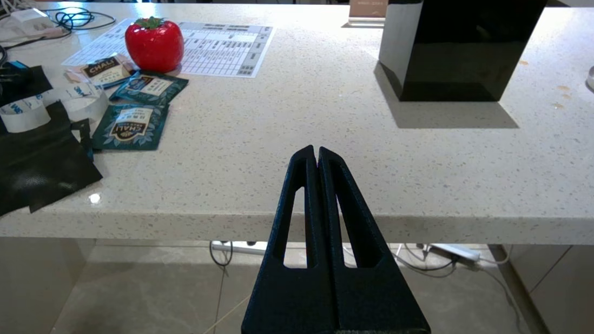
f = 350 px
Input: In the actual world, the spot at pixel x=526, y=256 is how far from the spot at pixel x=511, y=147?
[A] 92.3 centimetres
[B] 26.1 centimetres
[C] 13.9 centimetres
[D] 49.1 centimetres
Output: [A]
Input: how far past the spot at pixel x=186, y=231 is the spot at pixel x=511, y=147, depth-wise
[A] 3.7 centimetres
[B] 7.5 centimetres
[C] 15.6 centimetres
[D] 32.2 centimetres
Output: [B]
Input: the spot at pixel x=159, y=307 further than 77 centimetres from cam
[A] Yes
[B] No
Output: [A]
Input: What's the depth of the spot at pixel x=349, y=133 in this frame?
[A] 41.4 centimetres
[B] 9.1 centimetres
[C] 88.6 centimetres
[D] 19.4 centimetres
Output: [A]
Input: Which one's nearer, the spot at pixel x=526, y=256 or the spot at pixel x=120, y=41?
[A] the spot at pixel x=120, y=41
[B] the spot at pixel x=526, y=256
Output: [A]
